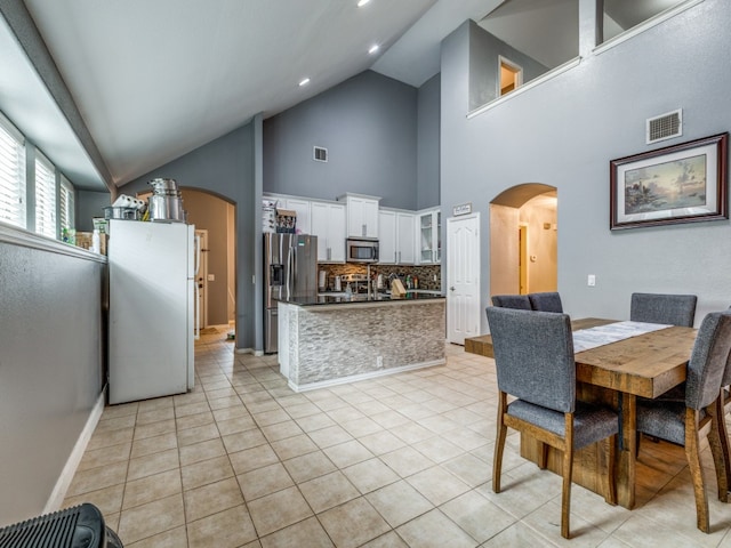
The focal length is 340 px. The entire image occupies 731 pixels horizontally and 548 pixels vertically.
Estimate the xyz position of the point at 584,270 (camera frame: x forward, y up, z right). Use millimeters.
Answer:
(4074, 47, 2592)

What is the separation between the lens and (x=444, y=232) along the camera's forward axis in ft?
19.4

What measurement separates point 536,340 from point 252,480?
5.82ft

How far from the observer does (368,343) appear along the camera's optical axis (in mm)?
3879

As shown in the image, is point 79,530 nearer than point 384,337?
Yes

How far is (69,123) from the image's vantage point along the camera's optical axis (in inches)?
91.1

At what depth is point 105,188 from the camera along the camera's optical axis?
13.2 feet

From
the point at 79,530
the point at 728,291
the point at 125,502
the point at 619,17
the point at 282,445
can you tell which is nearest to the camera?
the point at 79,530

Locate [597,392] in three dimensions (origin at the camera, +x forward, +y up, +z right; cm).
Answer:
(193, -66, 131)

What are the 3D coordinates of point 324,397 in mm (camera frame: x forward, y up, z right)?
(3330, -1200, -393)

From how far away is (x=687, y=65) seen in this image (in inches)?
129

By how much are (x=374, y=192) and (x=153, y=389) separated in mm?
4957

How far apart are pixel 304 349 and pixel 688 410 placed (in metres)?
2.85

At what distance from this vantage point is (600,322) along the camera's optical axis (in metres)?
2.97

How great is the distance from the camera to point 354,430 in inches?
104

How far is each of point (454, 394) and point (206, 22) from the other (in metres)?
3.62

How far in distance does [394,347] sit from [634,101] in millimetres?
3699

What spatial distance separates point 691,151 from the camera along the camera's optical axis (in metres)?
3.22

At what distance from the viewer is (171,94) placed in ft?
9.56

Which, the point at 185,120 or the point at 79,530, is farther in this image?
the point at 185,120

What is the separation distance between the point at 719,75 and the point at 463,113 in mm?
3036

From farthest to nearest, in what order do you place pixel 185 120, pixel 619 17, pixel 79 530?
1. pixel 619 17
2. pixel 185 120
3. pixel 79 530

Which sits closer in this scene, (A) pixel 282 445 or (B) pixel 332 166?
(A) pixel 282 445
